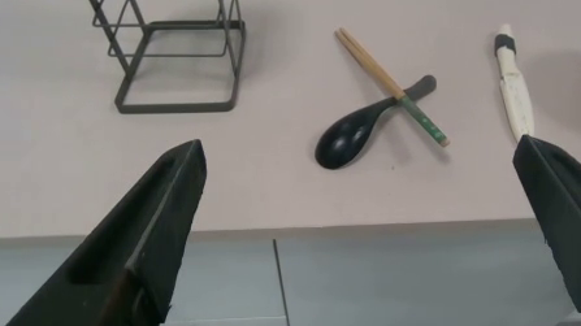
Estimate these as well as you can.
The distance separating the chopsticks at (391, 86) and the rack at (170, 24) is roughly 274 mm.
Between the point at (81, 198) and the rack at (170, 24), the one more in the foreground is the point at (81, 198).
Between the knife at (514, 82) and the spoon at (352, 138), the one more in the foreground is the spoon.
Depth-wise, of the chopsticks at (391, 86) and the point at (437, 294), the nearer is the chopsticks at (391, 86).
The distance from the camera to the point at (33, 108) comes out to 436 mm.
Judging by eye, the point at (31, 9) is 559 mm from the camera.
